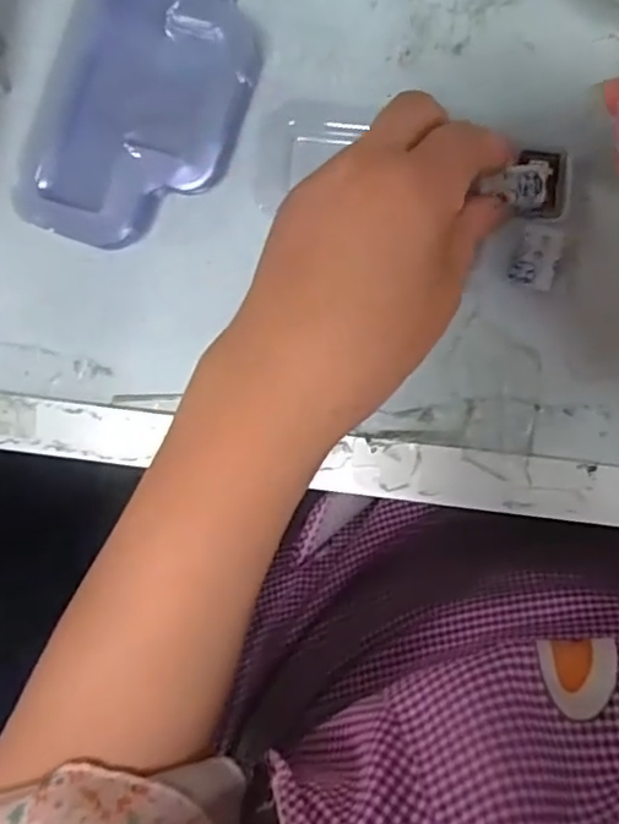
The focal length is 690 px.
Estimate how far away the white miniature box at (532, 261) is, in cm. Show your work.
Endpoints: (547, 225), (526, 287)
Real span ≈ 2.7 cm
Span in pixels = √((547 - 526)² + (287 - 225)²) = 65 px
Distance = focal length · real span / span in pixels = 690 · 2.7 / 65 = 28.7 cm
